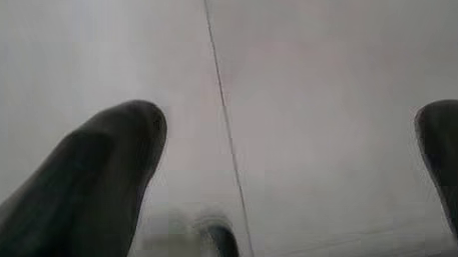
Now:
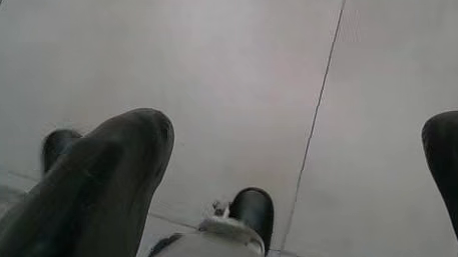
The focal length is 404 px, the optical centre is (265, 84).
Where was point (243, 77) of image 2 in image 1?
hidden
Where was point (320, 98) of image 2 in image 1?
[224, 106]
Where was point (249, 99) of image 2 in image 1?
hidden
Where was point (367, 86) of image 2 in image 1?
[259, 78]
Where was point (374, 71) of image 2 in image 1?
[259, 63]
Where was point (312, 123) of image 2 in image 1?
[227, 131]
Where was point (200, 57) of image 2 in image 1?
hidden
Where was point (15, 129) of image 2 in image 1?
out of view
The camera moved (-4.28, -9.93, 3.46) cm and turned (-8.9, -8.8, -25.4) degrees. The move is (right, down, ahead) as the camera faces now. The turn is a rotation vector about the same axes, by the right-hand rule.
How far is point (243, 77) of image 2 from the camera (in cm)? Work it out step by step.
In image 1: hidden, so can't triangulate
Depth ≈ 65.9 cm
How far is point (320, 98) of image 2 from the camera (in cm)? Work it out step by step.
In image 1: (224, 106)
Lens distortion: small
Without the rotation = (224, 106) rotated by (8.9, 8.8, 25.4) degrees = (293, 39)
Parallax in y = 39 - 98 = -59 px
Pixels from centre = 39 - 84 = -45 px
Depth = (focal length · move down - pixels from centre · move ahead) / parallax = (404 · (-9.93) - (-45) · 3.46) / (-59) = (-4011.72 - (-155.7)) / (-59) = -3856.02 / (-59) = 65.4 cm
